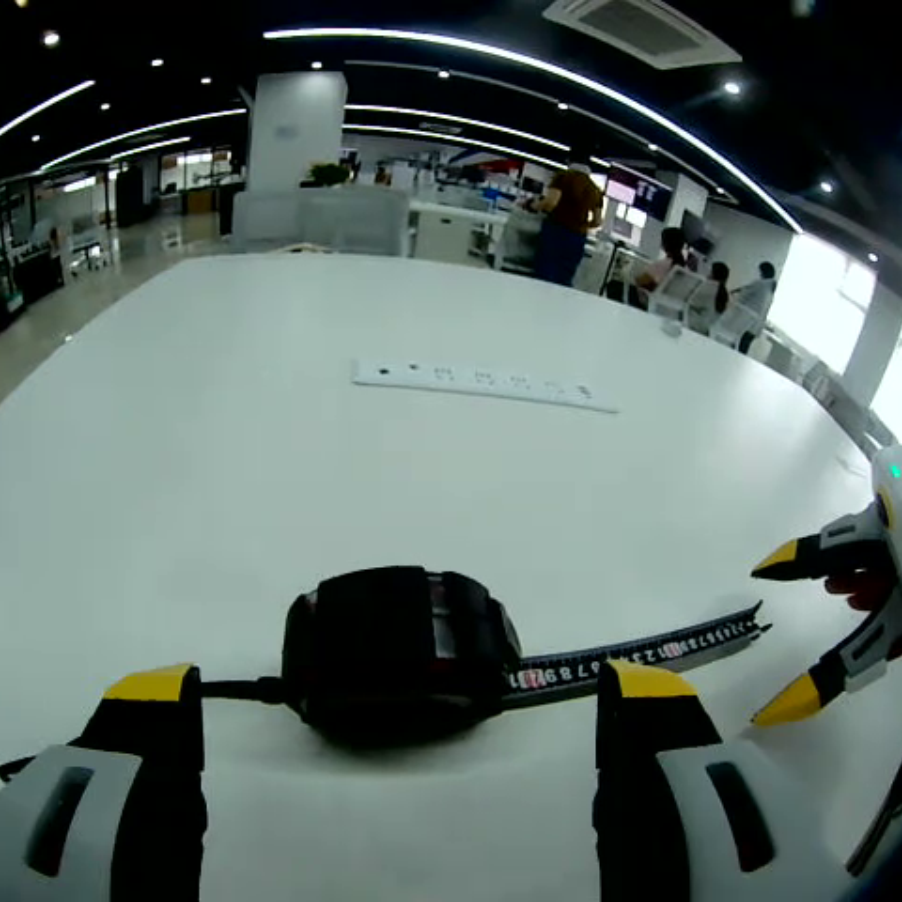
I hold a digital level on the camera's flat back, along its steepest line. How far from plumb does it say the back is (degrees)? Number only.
38
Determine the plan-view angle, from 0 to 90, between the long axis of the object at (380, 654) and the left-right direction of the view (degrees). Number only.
7
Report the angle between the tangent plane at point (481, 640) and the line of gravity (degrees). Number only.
61
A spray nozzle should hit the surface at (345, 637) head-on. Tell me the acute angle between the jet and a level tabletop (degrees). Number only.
58
